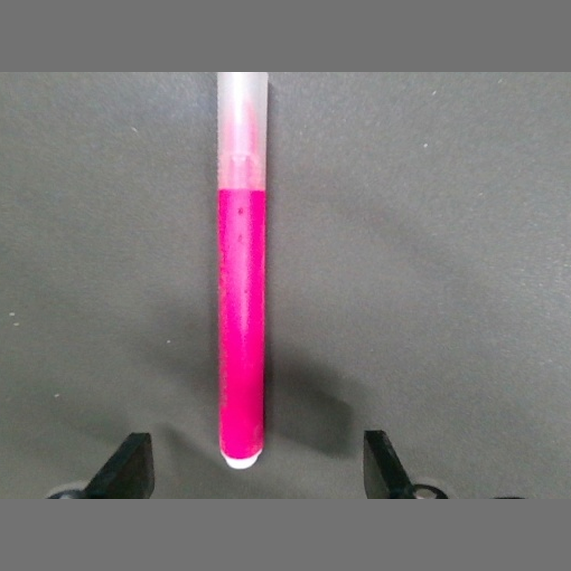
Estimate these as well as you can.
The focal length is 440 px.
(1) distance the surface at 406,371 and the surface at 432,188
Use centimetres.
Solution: ~6.5 centimeters
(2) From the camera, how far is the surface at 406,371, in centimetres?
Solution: ~15.8 centimeters
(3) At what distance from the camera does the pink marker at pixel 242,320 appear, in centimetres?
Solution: ~14.6 centimeters
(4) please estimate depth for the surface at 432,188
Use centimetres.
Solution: ~14.5 centimeters
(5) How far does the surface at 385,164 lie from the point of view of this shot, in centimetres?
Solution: ~14.5 centimeters
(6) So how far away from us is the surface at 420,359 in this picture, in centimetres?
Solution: ~15.7 centimeters
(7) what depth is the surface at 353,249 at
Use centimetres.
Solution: ~15.1 centimeters
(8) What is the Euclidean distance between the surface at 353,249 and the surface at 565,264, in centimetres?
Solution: ~7.3 centimeters
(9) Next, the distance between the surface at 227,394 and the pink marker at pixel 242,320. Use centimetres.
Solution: ~2.8 centimeters
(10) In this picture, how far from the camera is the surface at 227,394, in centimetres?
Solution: ~15.2 centimeters
